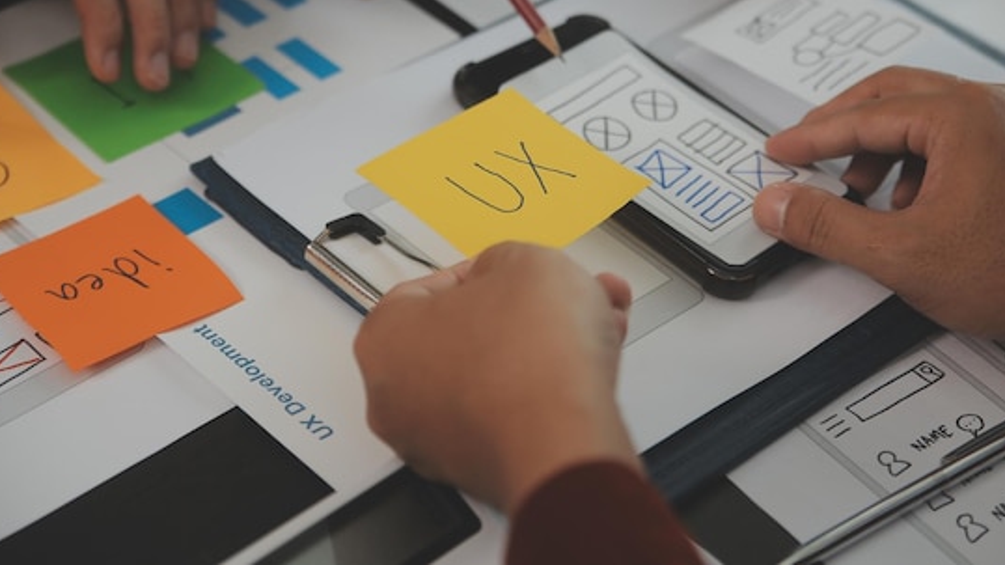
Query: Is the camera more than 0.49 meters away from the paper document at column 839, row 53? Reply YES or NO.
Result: YES
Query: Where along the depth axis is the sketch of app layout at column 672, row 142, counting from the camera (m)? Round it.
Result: 0.75 meters
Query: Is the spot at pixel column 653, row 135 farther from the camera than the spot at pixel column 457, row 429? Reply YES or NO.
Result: YES
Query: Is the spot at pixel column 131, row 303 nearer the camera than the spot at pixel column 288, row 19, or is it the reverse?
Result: the spot at pixel column 131, row 303
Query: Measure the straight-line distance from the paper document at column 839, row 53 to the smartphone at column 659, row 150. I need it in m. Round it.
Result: 0.11 meters
